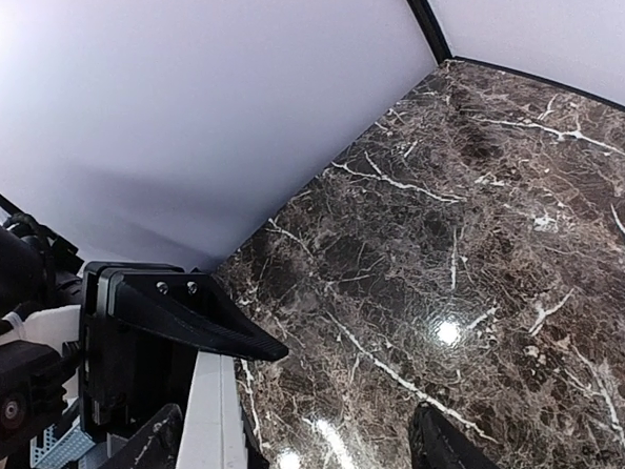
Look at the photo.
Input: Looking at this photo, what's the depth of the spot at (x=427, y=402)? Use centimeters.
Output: 34.4 cm.
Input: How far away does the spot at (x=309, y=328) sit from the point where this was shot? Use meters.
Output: 0.488 m.
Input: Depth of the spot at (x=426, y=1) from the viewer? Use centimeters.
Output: 61.6 cm.
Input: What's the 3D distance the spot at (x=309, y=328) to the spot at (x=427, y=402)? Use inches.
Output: 7.8 in.
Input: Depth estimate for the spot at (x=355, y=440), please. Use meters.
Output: 0.360 m.
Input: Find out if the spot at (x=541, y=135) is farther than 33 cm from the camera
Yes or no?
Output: Yes.
